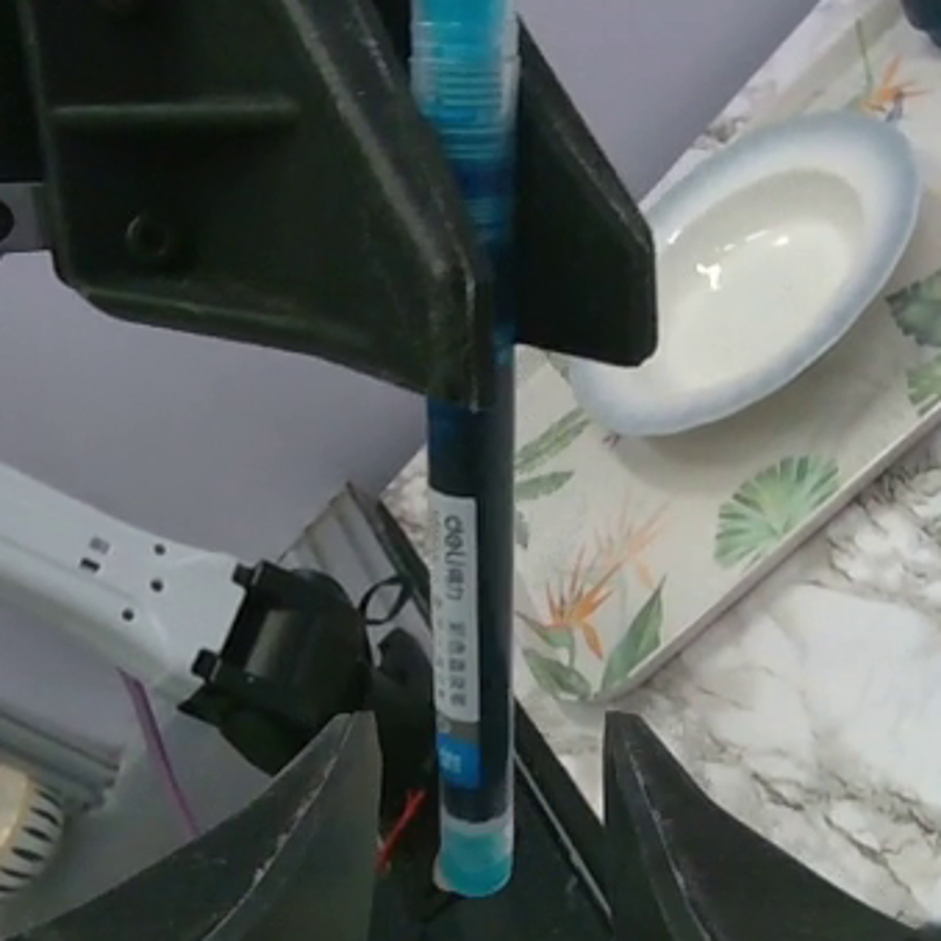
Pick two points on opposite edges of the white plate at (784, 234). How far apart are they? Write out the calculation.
True size: about 20.6 cm
Edge pixels: (596, 421), (890, 126)
Apparent size = sqrt((890 - 596)^2 + (421 - 126)^2) = 416 px
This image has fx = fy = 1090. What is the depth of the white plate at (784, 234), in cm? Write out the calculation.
Distance from the camera = focal length * true size / apparent size = 1090 * 20.6 / 416 = 54.0 cm
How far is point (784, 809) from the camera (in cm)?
43.8
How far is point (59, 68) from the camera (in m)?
0.135
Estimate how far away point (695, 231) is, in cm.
62.7
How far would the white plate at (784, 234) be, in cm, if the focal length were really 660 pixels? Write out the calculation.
Distance from the camera = focal length * true size / apparent size = 660 * 20.6 / 416 = 32.7 cm
